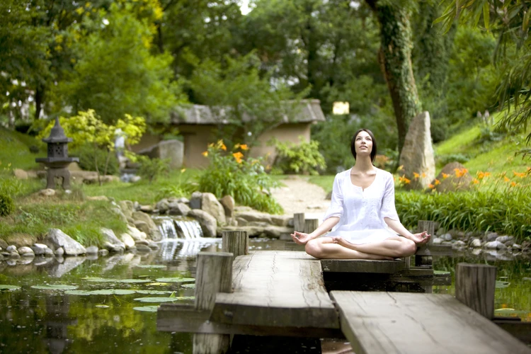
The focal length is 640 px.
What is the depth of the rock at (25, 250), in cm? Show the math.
Edge pixels: (17, 251), (33, 251)
True span ≈ 22.1 cm
Span in pixels = 33 - 17 = 16 px
Distance from the camera = focal length * true span / span in pixels = 640 * 22.1 / 16 = 884.0 cm
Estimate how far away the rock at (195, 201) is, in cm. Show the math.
Edge pixels: (195, 191), (195, 208)
True span ≈ 36.4 cm
Span in pixels = 208 - 191 = 17 px
Distance from the camera = focal length * true span / span in pixels = 640 * 36.4 / 17 = 1370.4 cm
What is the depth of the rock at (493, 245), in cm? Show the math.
Edge pixels: (483, 245), (506, 246)
True span ≈ 36.2 cm
Span in pixels = sqrt((506 - 483)^2 + (246 - 245)^2) = 23 px
Distance from the camera = focal length * true span / span in pixels = 640 * 36.2 / 23 = 1007.3 cm
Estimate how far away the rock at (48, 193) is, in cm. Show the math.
Edge pixels: (39, 192), (55, 192)
True span ≈ 31.0 cm
Span in pixels = 55 - 39 = 16 px
Distance from the camera = focal length * true span / span in pixels = 640 * 31.0 / 16 = 1240.0 cm
